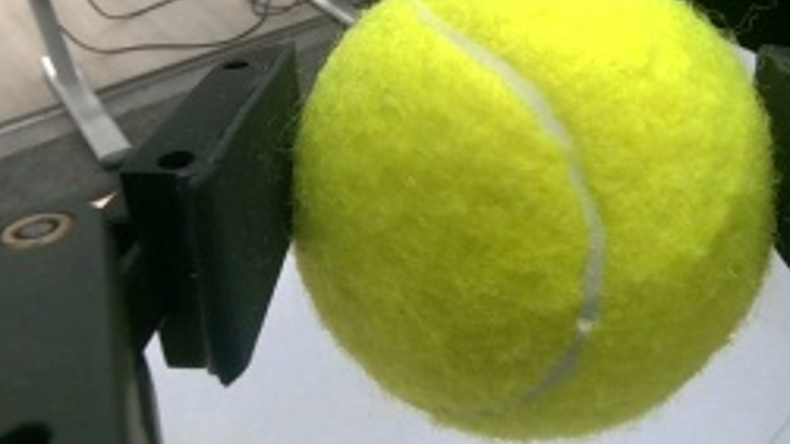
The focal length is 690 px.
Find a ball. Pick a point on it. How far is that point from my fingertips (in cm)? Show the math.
Where the fingertips would meet: at (510, 121), depth ~ 10.8 cm
Ball: at (533, 193), depth ~ 8.0 cm
Forward = object depth - fingertip depth = 8.0 - 10.8 = -2.8 cm
Right of the fingertips ~ 0.1 cm
Down from the fingertips ~ 1.0 cm
Straight-line distance = sqrt(forward**2 + right**2 + down**2) = sqrt((-2.8)**2 + 0.1**2 + 1.0**2) = 3.0 cm
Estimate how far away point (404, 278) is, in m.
0.086
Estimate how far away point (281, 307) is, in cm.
37.5
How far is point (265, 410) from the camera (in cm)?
32.4
